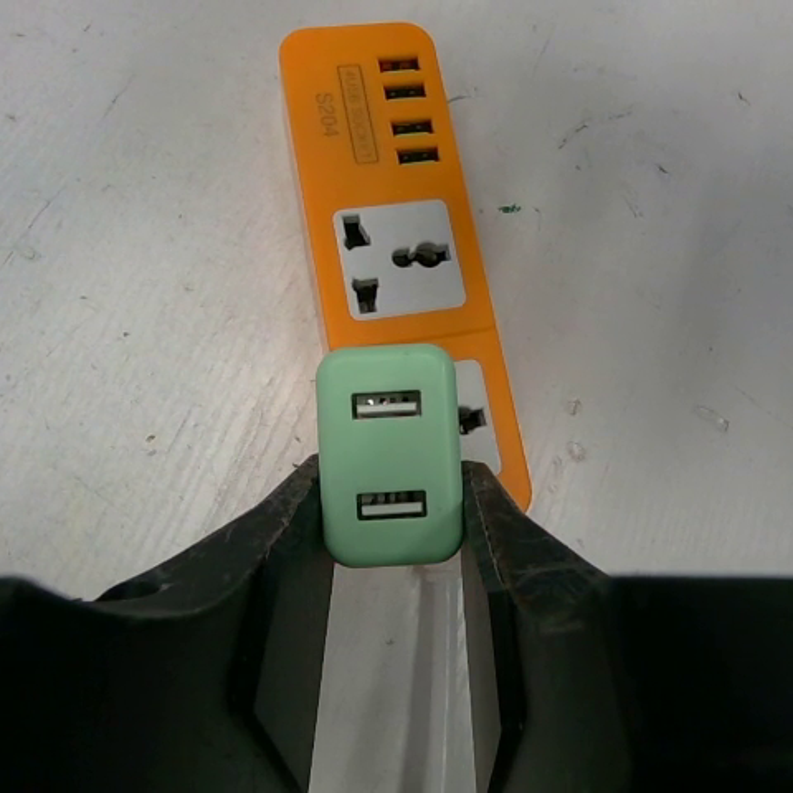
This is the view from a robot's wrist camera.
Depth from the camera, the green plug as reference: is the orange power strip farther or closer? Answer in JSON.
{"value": "farther"}
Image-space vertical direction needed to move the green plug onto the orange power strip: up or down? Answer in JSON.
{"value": "up"}
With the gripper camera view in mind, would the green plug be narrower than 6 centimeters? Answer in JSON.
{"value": true}
